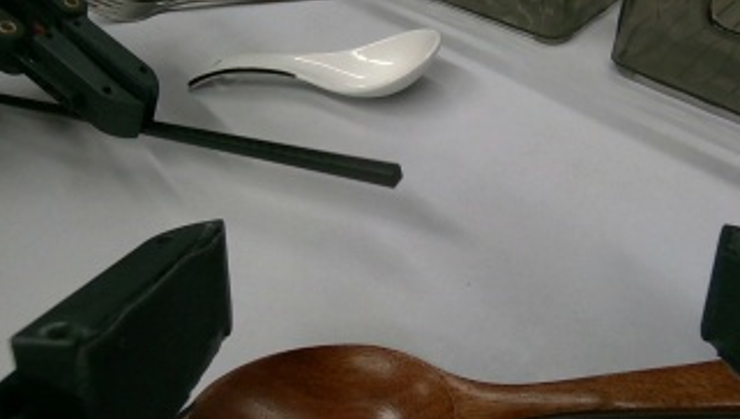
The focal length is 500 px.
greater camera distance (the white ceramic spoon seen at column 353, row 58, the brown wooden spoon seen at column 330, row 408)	white ceramic spoon
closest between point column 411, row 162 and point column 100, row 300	point column 100, row 300
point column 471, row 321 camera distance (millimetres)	147
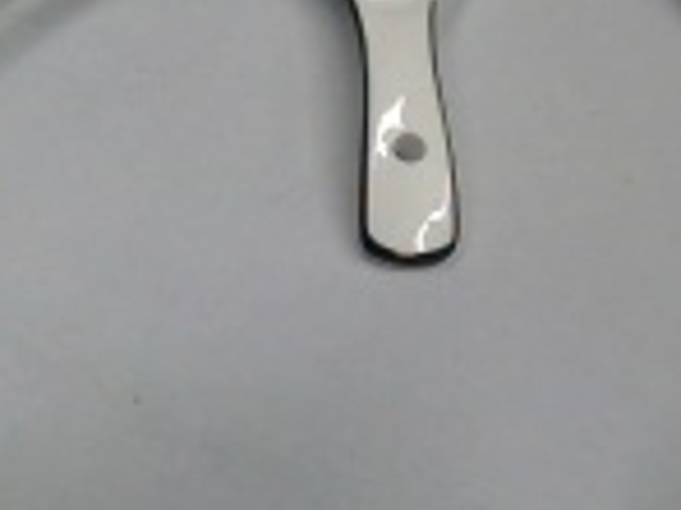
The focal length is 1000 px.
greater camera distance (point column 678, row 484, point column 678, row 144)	point column 678, row 144
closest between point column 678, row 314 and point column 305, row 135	point column 678, row 314
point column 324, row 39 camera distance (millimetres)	227
